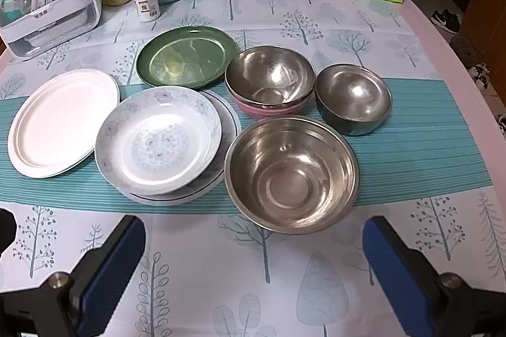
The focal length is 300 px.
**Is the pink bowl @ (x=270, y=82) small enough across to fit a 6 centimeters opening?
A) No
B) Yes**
A

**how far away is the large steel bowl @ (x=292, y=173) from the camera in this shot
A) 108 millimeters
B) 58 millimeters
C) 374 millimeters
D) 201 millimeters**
C

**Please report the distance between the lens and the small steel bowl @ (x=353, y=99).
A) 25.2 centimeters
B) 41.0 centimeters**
B

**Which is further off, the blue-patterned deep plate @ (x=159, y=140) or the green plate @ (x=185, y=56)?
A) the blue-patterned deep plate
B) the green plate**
B

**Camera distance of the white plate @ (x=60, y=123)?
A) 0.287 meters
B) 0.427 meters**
B

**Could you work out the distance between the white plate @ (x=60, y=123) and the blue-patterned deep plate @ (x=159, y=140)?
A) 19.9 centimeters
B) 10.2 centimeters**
A

